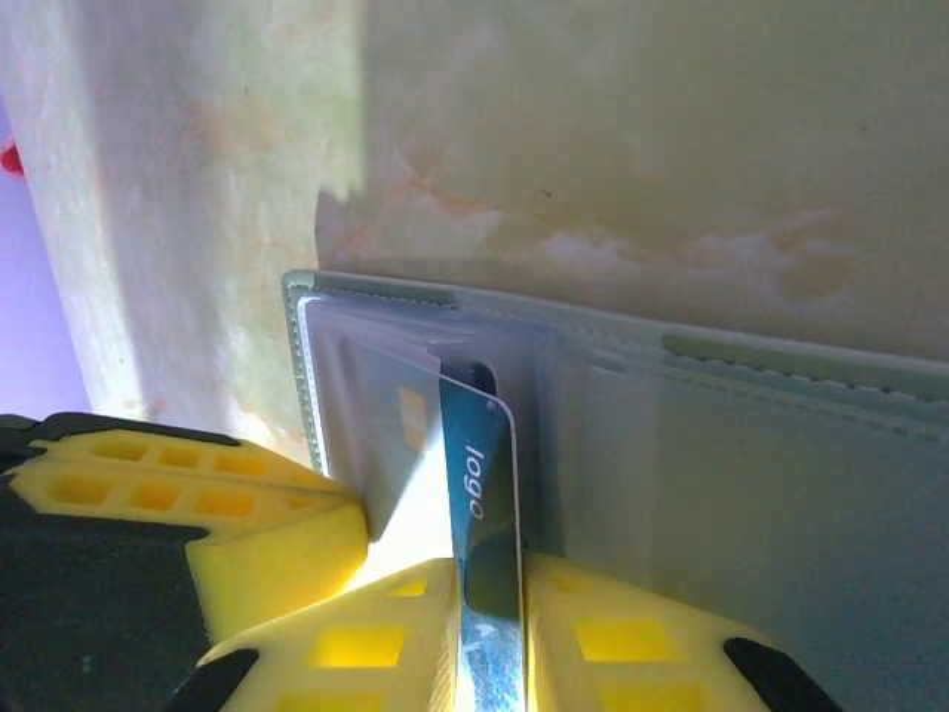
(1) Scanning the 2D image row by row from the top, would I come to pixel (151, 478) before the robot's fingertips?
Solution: yes
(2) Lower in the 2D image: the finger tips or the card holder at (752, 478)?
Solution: the finger tips
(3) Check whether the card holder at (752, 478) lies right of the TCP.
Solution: yes
